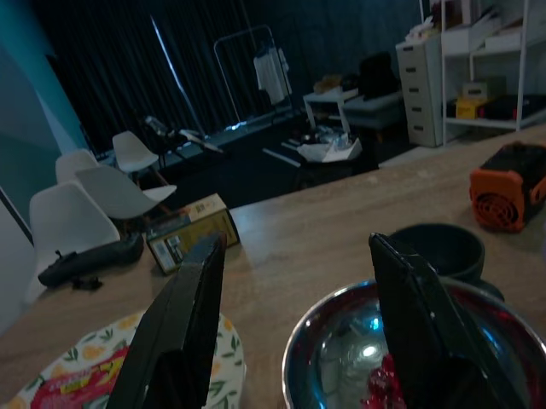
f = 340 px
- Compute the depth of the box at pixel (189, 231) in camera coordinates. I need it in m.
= 0.525
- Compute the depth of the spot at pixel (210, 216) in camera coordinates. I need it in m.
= 0.529
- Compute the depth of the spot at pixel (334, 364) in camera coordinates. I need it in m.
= 0.255
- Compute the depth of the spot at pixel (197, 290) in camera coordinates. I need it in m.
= 0.076
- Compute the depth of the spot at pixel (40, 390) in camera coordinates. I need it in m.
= 0.321
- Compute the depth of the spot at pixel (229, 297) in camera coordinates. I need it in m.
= 0.435
